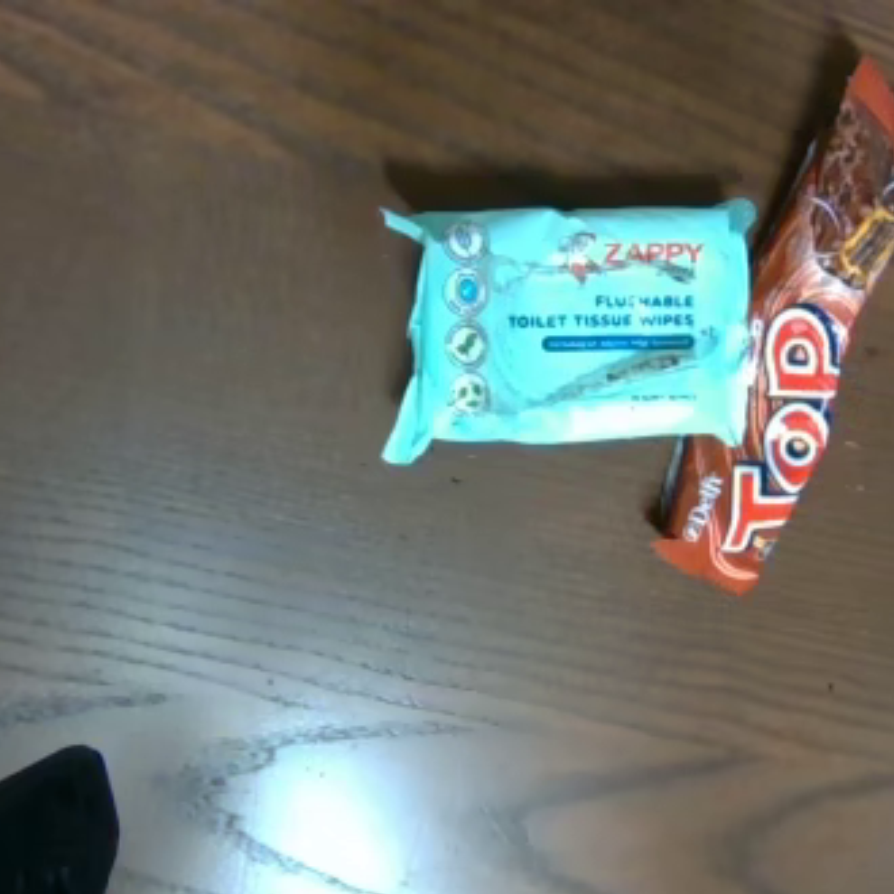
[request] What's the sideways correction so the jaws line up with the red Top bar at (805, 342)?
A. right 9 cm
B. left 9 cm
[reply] A. right 9 cm
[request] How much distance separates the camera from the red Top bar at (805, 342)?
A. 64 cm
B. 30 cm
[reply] B. 30 cm
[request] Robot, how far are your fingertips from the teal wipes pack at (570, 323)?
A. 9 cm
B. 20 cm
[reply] B. 20 cm
